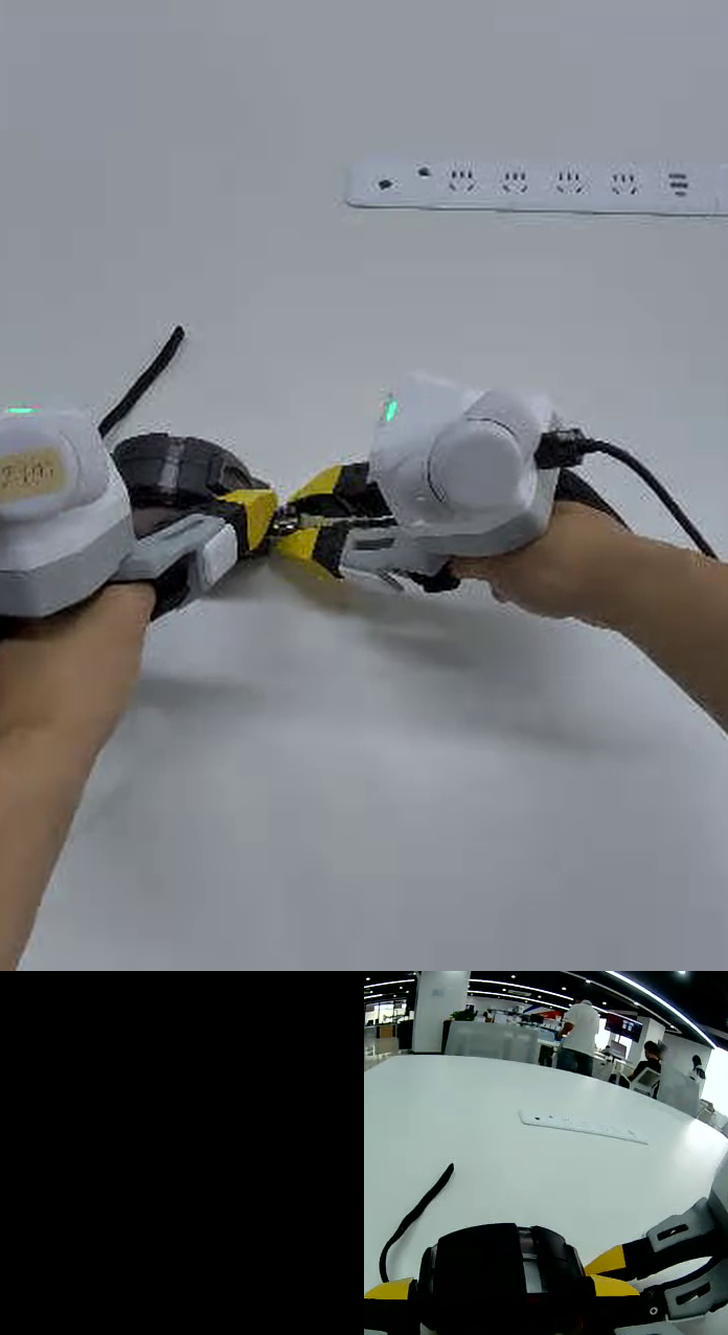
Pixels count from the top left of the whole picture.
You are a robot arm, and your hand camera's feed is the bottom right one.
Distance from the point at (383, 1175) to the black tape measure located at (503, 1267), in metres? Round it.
approx 0.20 meters

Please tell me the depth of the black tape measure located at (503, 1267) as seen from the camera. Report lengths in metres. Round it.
The depth is 0.07 meters.

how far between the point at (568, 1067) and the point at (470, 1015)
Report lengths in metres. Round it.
approx 1.91 meters

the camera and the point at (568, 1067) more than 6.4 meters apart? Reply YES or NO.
NO

